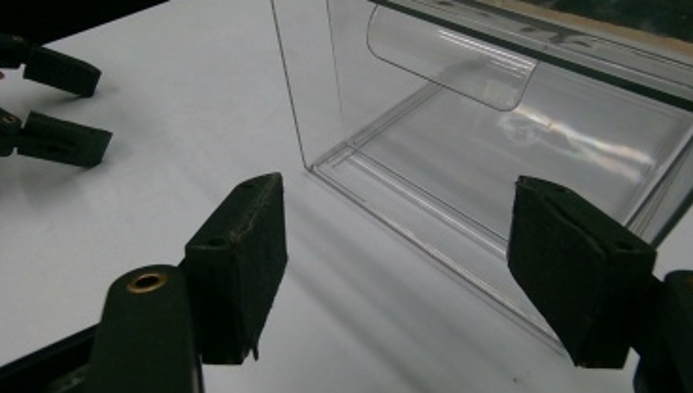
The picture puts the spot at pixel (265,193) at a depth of 91 millimeters.
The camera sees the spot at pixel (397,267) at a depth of 190 millimeters.
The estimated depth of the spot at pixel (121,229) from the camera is 219 millimeters.
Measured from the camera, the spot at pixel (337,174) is 233 millimeters away.
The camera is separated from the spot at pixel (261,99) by 293 millimeters.
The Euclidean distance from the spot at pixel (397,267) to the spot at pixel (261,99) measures 167 millimeters.
